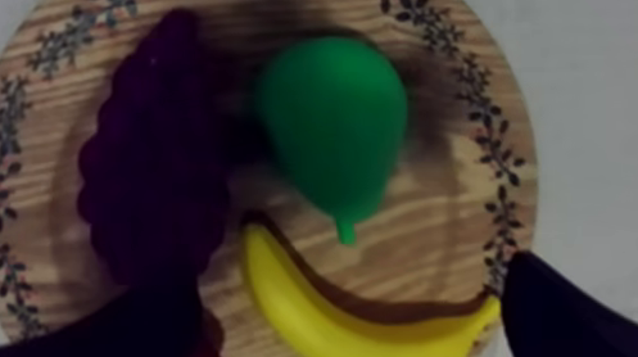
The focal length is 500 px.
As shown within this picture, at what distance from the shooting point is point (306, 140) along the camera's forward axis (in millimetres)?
195

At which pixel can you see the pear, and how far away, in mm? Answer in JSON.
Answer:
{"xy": [334, 127], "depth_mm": 193}

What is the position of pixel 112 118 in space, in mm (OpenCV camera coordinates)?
(-79, -22, 178)

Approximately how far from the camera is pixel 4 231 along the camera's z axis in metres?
0.22

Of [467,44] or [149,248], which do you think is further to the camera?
[467,44]

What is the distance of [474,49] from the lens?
0.763 ft

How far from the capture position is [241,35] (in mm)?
217

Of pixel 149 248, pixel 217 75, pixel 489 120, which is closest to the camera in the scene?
pixel 149 248

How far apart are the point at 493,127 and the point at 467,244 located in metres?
0.07

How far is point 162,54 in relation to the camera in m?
0.18

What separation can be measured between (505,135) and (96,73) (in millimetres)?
204

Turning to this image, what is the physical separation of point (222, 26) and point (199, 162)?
0.214ft

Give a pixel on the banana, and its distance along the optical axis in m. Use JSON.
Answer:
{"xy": [362, 325], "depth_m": 0.242}

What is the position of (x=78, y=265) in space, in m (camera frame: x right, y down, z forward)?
(-0.124, 0.045, 0.232)

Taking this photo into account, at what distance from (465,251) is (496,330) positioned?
0.202ft

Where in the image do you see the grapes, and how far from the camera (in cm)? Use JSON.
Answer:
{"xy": [150, 172], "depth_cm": 18.5}

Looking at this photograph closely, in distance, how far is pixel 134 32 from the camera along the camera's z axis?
20.5 cm

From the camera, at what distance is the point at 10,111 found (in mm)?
202

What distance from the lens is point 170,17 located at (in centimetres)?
19.4

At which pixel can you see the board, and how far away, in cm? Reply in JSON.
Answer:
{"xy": [478, 82], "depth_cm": 23.8}

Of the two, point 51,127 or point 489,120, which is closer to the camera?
point 51,127
